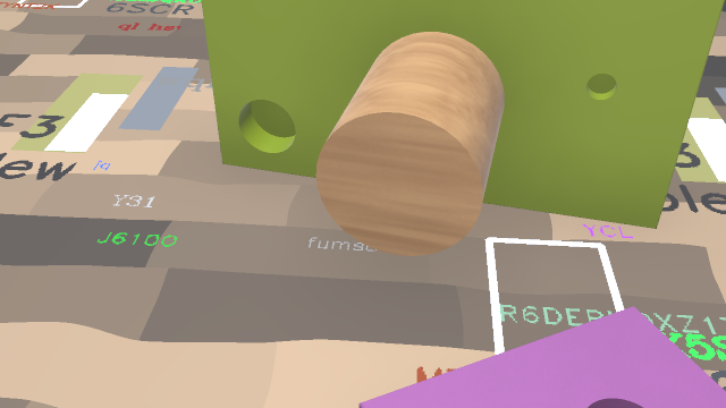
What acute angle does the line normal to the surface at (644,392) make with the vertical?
about 0 deg
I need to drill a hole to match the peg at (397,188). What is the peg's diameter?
about 0.051 m
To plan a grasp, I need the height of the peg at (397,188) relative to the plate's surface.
about 0.061 m
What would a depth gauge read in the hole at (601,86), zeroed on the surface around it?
about 0.005 m
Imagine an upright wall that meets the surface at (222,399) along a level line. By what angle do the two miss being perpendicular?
about 0 deg
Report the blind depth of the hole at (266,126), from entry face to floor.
about 0.013 m
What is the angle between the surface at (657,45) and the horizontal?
about 90 deg
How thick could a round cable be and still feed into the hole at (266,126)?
about 0.024 m
